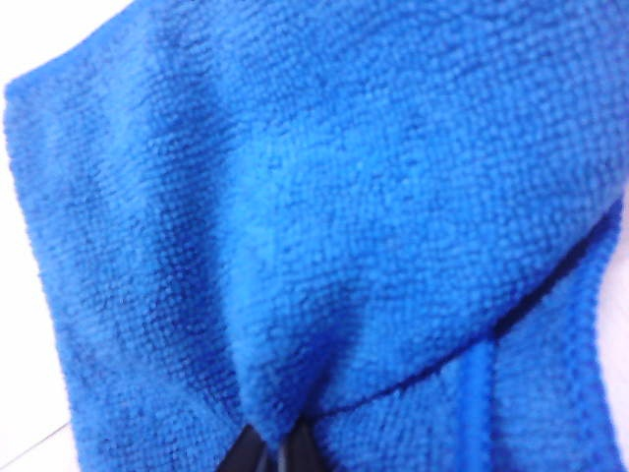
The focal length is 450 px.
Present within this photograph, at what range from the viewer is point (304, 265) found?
0.086 metres

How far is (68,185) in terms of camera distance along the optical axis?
4.31 inches

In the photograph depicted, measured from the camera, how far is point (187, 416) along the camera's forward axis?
0.333 feet

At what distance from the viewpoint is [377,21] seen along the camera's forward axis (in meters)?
0.087

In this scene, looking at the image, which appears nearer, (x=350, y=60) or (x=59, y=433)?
(x=350, y=60)

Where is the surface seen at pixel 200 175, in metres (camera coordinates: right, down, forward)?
(-0.026, -0.013, 0.099)

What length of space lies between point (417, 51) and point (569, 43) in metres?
0.026

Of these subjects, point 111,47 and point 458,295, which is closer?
point 458,295

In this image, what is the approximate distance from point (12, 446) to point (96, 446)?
4.8cm

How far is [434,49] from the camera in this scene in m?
0.084

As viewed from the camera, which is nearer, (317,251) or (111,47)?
(317,251)

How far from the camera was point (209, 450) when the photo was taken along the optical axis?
9.9 centimetres

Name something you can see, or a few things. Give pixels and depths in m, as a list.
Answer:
- rag (324, 226): 0.087 m

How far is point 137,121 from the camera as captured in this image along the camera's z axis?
0.101 metres

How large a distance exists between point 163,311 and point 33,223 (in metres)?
0.045

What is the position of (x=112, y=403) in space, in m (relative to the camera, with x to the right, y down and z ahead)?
(-0.049, 0.040, 0.105)

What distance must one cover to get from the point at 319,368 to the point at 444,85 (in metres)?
0.061

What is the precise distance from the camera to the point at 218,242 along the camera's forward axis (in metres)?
0.098
